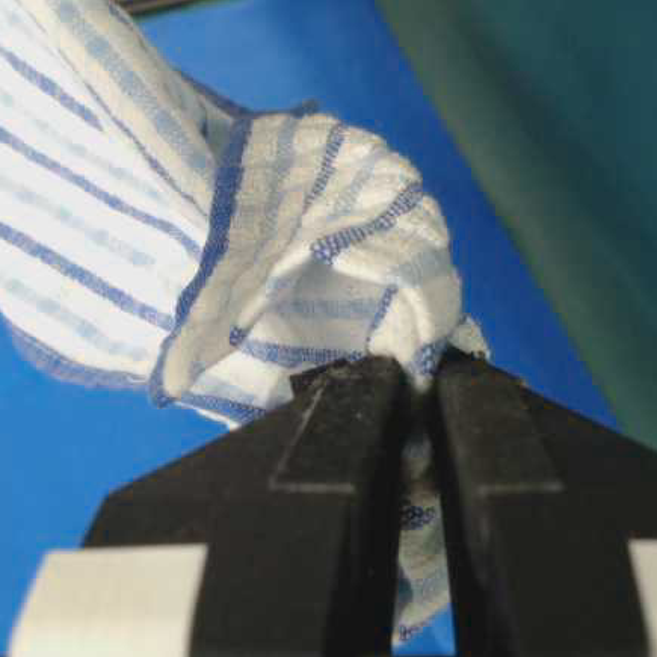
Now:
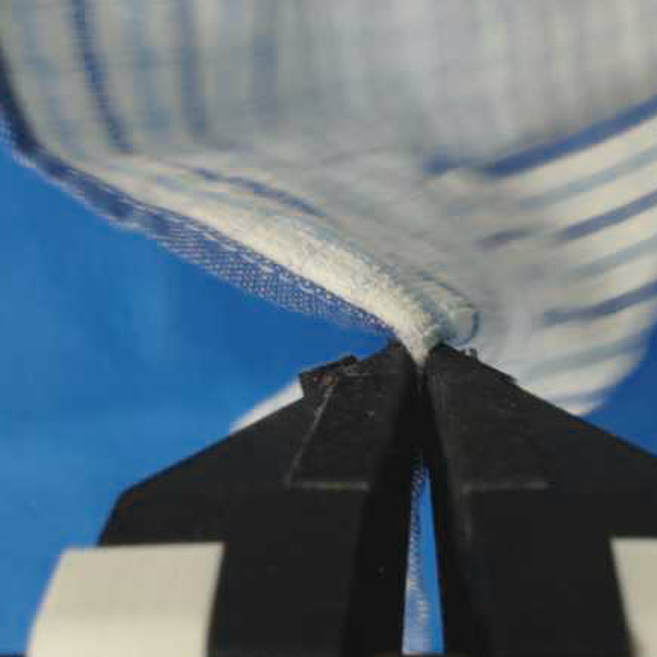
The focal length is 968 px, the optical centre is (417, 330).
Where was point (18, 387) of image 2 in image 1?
out of view
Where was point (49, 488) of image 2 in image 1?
out of view
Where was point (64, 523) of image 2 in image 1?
out of view
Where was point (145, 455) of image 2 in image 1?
out of view
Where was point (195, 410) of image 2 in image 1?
out of view
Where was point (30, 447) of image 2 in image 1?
out of view
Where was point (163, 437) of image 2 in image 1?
out of view
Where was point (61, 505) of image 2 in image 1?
out of view
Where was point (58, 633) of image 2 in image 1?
on the gripper
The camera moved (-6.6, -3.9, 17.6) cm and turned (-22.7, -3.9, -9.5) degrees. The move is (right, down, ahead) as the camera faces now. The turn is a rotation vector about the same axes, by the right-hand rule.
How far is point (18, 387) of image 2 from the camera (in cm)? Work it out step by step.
Same point in image 1: out of view, so can't triangulate
Depth ≈ 31.9 cm
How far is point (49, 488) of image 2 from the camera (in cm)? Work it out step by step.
Same point in image 1: out of view, so can't triangulate
Depth ≈ 32.1 cm
